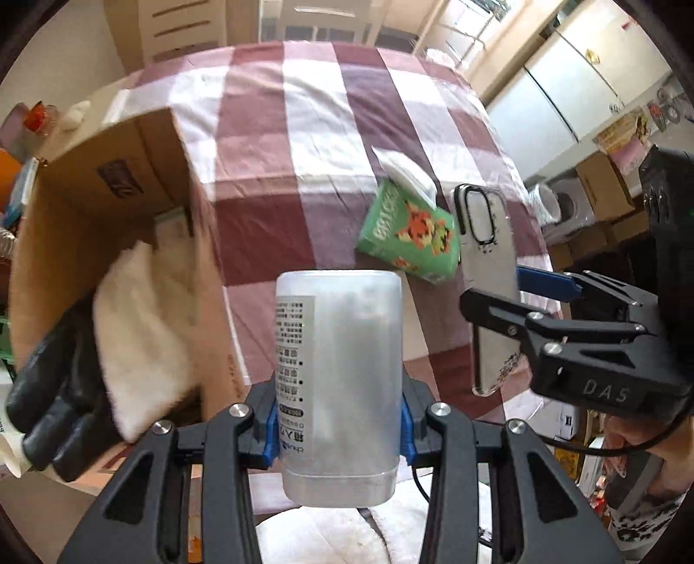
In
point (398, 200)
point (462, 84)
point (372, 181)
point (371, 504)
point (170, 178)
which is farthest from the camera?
point (462, 84)

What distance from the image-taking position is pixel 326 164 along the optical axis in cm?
33.5

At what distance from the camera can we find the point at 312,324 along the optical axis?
3.24 inches

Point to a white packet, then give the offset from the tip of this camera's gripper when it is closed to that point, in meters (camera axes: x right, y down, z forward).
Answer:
(405, 173), offset (0.069, -0.162, 0.128)

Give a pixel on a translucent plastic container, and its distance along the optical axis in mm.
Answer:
(338, 372), 81 mm

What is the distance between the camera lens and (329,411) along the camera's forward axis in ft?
0.260

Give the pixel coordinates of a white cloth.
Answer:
(143, 329)

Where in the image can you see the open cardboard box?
(108, 226)

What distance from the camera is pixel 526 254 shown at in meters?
0.395

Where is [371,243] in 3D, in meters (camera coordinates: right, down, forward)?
(0.032, -0.052, 0.278)

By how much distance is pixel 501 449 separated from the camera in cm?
6.3

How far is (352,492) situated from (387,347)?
0.056 m

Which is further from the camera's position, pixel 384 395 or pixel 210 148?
pixel 210 148

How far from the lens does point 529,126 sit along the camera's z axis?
34.35 inches

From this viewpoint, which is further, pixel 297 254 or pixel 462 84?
pixel 462 84

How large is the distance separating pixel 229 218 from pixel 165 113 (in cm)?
16.3

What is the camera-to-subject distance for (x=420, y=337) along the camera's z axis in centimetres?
31.1

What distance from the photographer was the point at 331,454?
0.078 metres

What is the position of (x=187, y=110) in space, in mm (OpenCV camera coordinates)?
(-227, -269, 278)

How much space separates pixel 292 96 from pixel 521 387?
60.0 cm

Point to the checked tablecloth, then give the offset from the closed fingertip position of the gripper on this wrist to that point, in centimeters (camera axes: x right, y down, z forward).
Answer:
[303,129], offset (-5.4, -27.1, 20.4)

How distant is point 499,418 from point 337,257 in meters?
0.345
